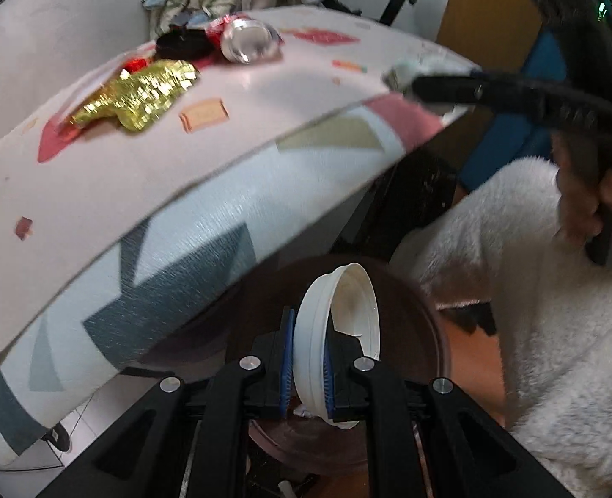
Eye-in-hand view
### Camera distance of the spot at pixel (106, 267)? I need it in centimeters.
11.7 cm

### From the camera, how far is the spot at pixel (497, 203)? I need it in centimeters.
26.8 cm

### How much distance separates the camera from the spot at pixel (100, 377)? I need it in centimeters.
9.6 cm

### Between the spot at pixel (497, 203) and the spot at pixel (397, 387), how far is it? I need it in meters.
0.316 m

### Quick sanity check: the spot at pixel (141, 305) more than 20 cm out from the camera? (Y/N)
N

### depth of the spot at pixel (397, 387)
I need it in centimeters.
6.6 cm

